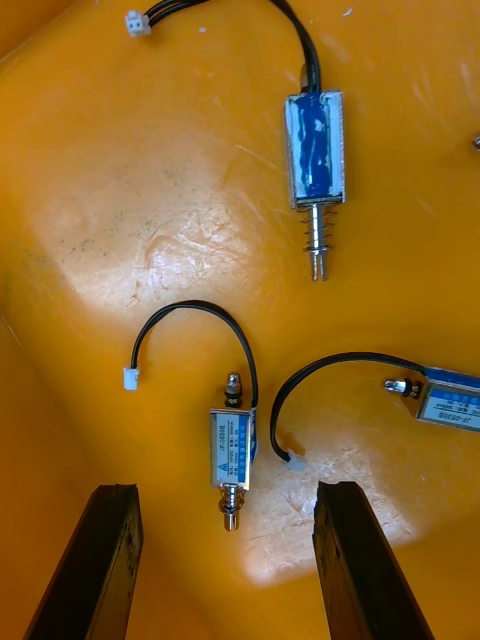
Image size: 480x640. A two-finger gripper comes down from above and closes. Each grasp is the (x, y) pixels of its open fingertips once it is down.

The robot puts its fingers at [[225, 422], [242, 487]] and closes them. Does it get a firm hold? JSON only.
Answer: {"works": false, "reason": "too_narrow"}

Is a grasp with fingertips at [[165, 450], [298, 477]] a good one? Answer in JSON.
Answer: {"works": true}

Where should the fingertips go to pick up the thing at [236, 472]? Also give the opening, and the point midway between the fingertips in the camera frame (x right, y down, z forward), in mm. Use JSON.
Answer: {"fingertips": [[185, 458], [280, 467]], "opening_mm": 35, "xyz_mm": [1, 56, 144]}

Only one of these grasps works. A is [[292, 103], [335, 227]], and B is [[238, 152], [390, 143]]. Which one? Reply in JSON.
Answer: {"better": "B", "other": "too_narrow"}

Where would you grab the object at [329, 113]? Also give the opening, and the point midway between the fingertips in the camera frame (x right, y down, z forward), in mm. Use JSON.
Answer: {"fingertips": [[251, 176], [381, 157]], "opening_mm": 39, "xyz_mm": [25, -43, 118]}

